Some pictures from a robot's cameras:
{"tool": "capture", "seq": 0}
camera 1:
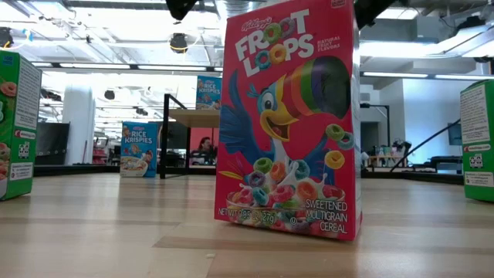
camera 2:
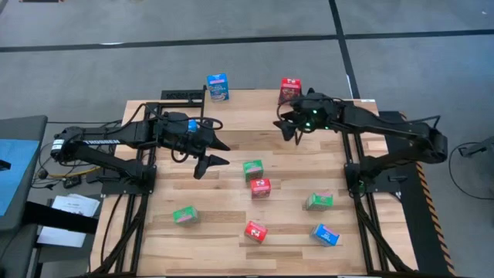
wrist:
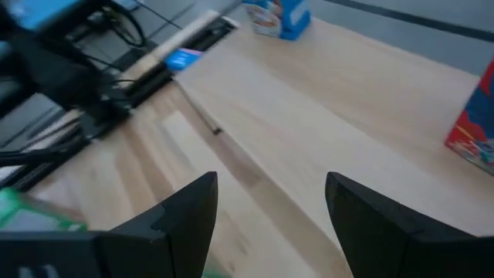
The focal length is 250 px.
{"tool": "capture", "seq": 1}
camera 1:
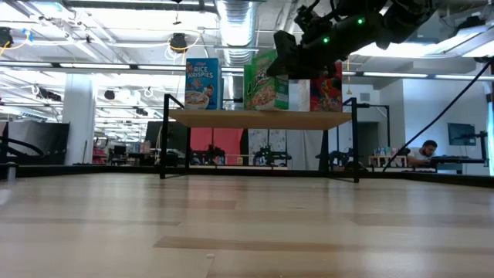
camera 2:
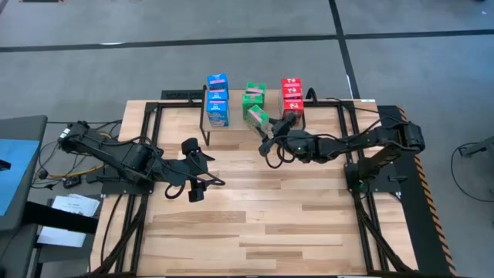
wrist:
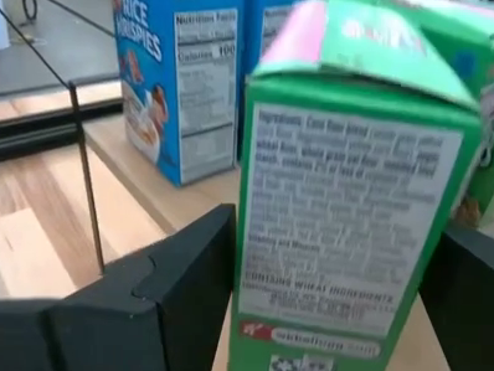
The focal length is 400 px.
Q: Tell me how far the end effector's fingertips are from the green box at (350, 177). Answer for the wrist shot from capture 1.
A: 3.0cm
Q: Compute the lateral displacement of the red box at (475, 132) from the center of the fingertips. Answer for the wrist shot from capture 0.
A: right: 13.6cm
